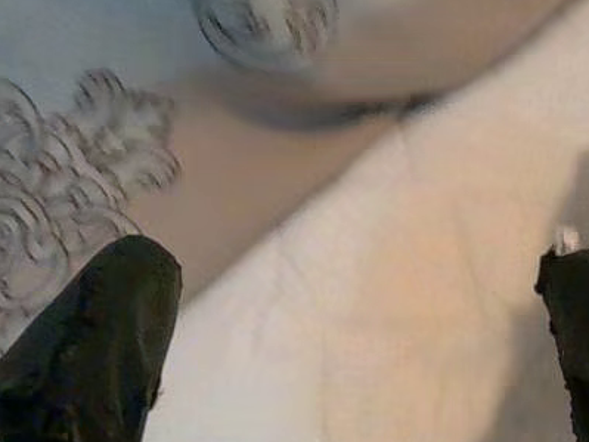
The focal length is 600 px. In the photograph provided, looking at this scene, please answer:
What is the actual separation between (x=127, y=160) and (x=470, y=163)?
0.747ft

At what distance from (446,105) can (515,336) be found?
0.215 meters

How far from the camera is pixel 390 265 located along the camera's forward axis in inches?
12.70

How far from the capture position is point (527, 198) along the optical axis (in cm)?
36.6

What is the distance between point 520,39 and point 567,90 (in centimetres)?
7.1

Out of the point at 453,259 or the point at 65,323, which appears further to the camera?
the point at 453,259

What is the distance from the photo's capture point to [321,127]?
1.201ft

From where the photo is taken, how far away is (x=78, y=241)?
0.880ft

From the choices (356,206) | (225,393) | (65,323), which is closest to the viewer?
(65,323)

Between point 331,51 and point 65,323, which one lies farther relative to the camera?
point 331,51

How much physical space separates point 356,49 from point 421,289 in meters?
0.151

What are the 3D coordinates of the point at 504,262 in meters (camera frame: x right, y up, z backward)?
(0.114, -0.023, -0.321)

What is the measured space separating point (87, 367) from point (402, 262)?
0.882 feet

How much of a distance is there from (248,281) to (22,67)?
0.475ft

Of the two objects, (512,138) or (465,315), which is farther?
(512,138)

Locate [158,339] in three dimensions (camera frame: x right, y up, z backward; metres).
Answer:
(-0.020, -0.017, -0.089)

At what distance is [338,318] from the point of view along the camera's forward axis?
0.300 metres

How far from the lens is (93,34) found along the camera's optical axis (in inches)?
10.17

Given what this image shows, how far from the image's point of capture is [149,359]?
0.083 metres

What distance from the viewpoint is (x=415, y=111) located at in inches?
16.92

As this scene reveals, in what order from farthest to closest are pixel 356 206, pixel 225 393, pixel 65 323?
pixel 356 206 → pixel 225 393 → pixel 65 323

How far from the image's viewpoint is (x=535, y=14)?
1.718 ft

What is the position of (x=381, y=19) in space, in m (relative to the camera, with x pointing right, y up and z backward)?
(0.056, 0.127, -0.375)
